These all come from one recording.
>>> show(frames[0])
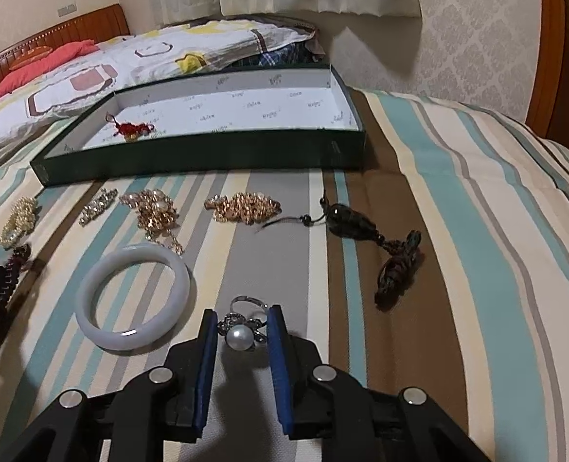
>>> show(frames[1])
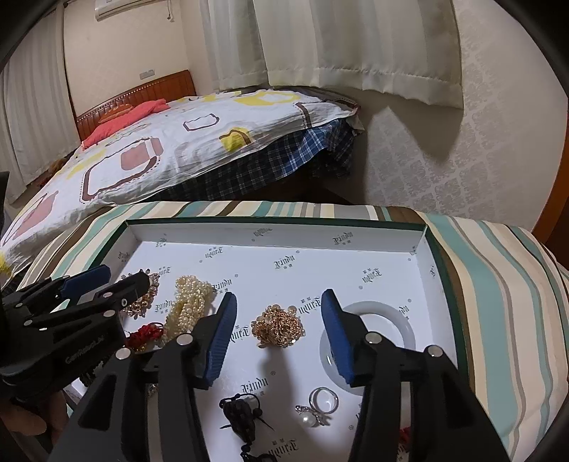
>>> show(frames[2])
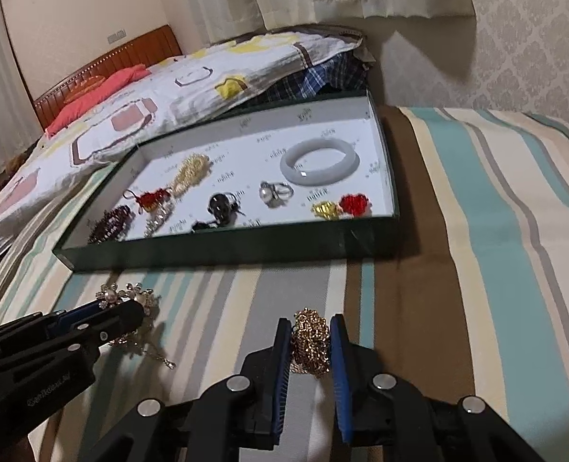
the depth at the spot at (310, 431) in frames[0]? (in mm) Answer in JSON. {"result_mm": 60}
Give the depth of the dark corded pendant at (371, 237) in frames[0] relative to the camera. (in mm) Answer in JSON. {"result_mm": 176}
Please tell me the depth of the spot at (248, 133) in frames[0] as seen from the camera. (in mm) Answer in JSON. {"result_mm": 212}
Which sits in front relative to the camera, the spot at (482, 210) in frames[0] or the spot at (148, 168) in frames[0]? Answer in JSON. {"result": "spot at (482, 210) in frames[0]"}
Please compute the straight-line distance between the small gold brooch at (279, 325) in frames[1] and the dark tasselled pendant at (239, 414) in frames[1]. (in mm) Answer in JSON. {"result_mm": 71}
